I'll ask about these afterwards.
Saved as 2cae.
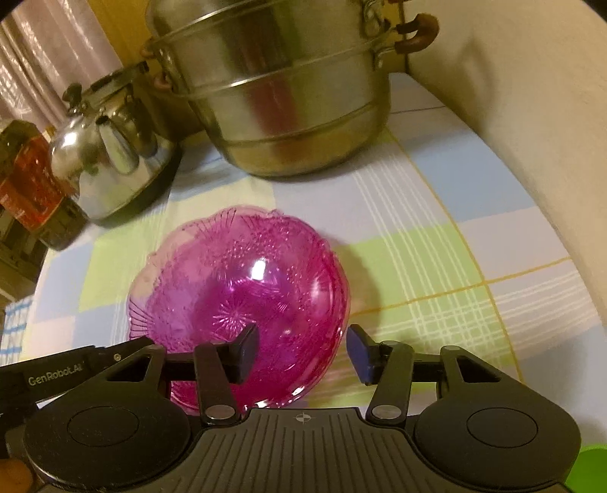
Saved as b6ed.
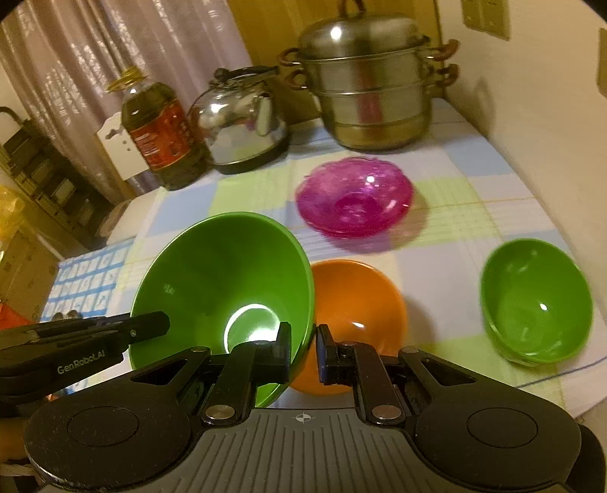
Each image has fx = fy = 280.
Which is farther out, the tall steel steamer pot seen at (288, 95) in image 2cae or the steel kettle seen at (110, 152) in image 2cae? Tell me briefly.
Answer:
the steel kettle
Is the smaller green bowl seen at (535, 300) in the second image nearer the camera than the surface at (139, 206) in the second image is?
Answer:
Yes
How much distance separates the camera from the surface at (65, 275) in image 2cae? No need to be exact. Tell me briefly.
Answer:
40 centimetres.
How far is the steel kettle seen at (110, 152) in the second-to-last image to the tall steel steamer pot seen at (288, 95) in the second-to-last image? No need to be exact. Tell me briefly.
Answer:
Close to 25 centimetres.
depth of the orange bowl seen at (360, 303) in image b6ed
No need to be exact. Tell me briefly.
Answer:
About 32 centimetres.
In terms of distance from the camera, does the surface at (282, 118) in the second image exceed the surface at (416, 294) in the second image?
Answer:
Yes
